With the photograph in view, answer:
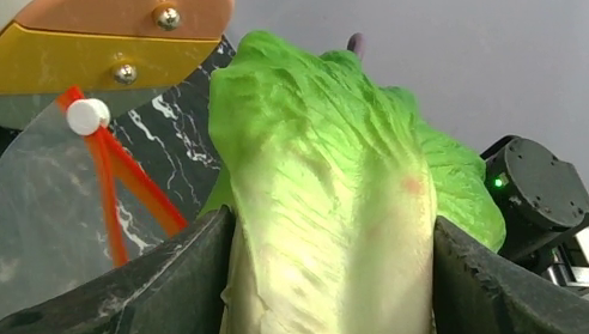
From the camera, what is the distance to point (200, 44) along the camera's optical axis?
0.531 meters

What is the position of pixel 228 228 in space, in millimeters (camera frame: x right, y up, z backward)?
(-17, -16, -137)

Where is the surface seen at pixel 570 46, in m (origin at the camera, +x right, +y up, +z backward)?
(0.394, 0.173, -0.705)

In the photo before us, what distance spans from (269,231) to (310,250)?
11 mm

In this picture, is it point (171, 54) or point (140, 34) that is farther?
point (171, 54)

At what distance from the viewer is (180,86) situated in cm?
74.9

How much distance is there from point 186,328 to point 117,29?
0.375 metres

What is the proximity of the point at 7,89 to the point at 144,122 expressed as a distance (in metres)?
0.237

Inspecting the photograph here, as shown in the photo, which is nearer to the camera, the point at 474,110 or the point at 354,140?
the point at 354,140

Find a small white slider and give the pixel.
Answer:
[87, 116]

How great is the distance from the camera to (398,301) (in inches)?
4.74

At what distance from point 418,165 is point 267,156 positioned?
4.1 centimetres

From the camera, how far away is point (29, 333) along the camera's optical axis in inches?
2.63

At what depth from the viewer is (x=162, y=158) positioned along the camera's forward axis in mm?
656

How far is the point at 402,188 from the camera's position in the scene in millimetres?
134

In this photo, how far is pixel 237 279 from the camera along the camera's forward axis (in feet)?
0.402

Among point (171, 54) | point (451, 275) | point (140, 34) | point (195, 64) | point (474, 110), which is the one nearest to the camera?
point (451, 275)

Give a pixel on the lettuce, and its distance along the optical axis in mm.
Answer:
[333,187], 133 mm

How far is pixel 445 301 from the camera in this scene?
11.7cm
